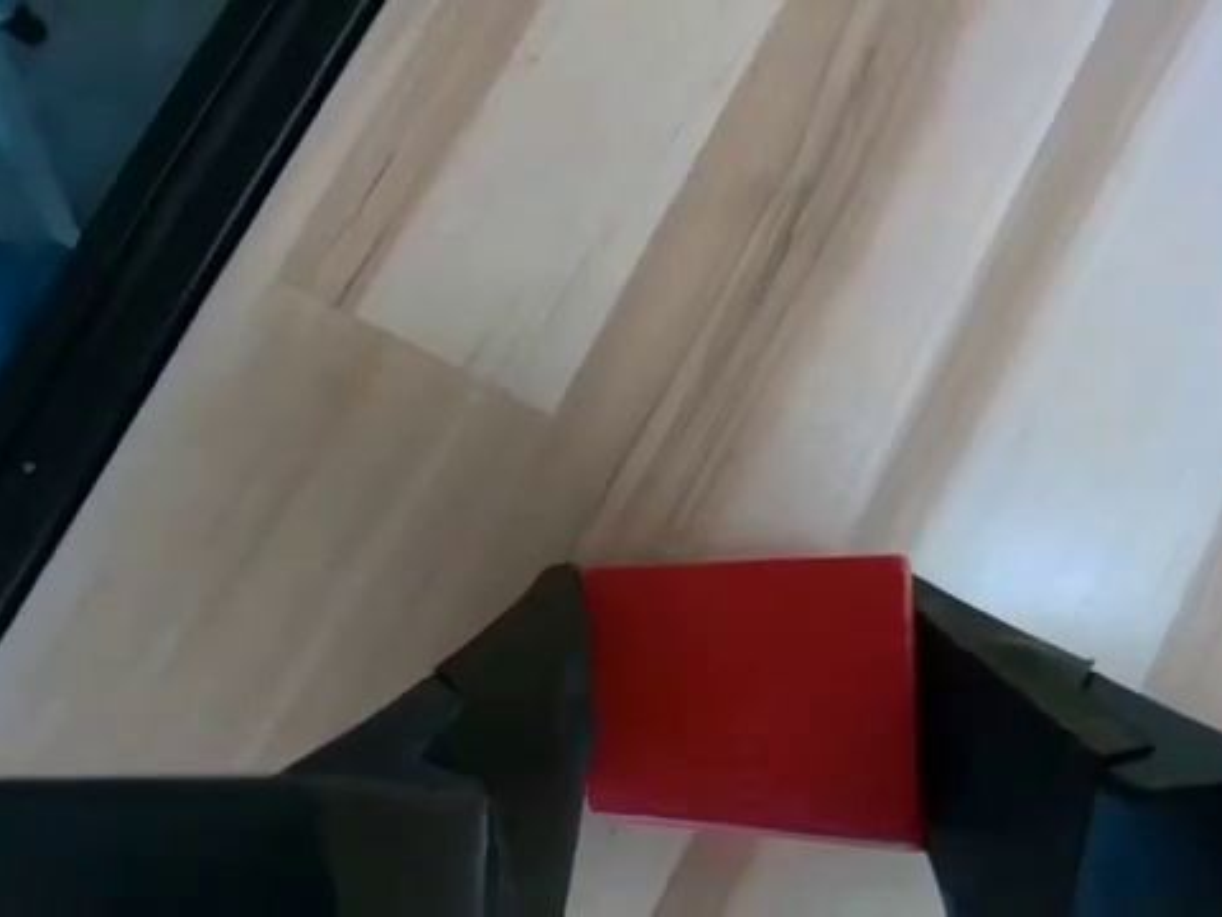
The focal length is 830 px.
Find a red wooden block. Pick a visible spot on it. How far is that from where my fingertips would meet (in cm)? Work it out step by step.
Where the fingertips would meet: at (737, 604), depth ≈ 10.9 cm
Red wooden block: at (752, 653), depth ≈ 9.0 cm
Forward = object depth − fingertip depth = 9.0 − 10.9 = -1.9 cm
Right of the fingertips ≈ 0.0 cm
Down from the fingertips ≈ 0.2 cm
Straight-line distance = √(forward² + right² + down²) = √((-1.9)² + 0.0² + 0.2²) = 1.9 cm
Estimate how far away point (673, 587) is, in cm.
9.4
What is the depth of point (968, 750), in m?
0.077
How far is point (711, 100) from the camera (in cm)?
10.9
